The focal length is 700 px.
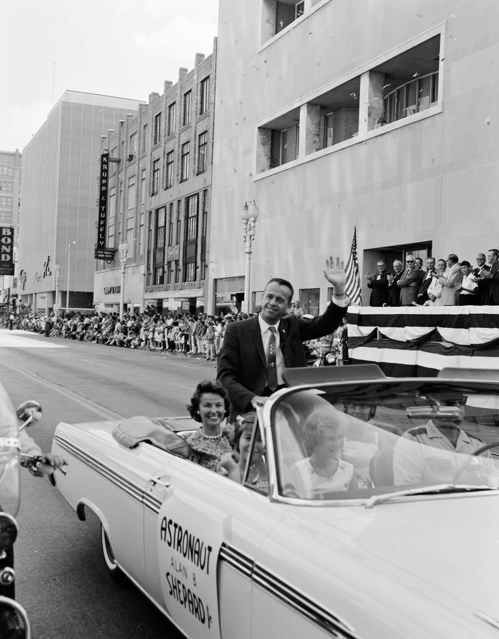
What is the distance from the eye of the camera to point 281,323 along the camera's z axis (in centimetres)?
487

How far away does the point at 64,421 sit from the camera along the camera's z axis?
10320 millimetres

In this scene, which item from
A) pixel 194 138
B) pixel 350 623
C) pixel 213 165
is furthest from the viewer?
pixel 194 138

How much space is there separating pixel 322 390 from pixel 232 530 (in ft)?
2.35

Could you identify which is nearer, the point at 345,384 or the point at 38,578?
the point at 345,384

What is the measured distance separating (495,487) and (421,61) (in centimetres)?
2544

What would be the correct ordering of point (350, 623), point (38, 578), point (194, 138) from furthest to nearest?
1. point (194, 138)
2. point (38, 578)
3. point (350, 623)

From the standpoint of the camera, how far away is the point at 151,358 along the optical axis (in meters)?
29.2

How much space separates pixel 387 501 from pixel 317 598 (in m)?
0.60

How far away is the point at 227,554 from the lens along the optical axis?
2697 mm

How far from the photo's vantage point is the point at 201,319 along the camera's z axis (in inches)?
1308

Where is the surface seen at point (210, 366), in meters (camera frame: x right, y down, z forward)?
(-1.41, 1.70, 25.17)

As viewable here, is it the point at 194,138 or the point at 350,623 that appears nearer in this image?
the point at 350,623

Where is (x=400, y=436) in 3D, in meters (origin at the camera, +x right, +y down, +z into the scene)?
(0.67, 0.52, 3.08)

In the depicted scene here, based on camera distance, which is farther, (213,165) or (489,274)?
(213,165)

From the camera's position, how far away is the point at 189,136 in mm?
49781

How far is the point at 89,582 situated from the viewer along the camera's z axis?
14.1 ft

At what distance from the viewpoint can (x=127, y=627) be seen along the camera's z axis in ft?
12.0

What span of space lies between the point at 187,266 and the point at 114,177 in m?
25.2

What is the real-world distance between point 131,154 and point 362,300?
4445 cm

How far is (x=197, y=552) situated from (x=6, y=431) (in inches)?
36.8

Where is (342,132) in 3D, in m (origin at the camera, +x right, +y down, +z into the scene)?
(4.09, -8.21, 30.53)

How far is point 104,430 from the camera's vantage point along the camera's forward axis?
4.86 meters
